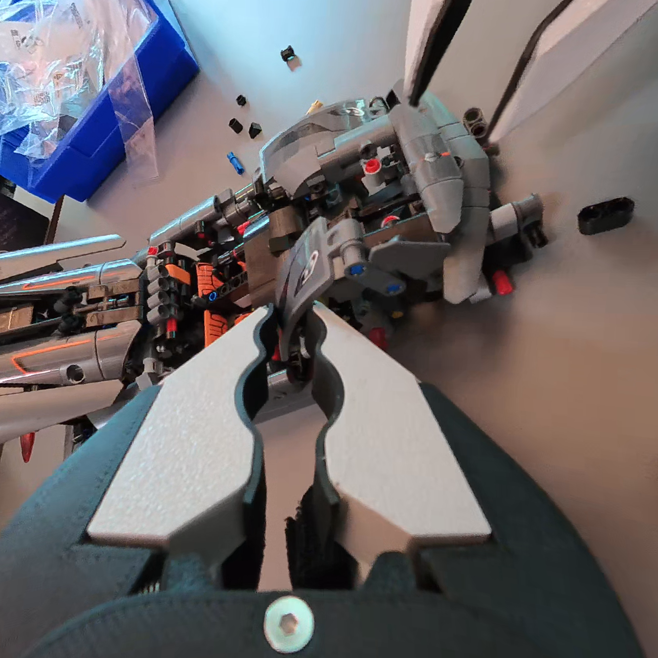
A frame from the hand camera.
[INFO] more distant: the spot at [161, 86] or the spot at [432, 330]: the spot at [161, 86]
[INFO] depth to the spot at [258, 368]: 4 in
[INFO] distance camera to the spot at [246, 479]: 3 in
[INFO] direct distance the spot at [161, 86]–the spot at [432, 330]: 14 in
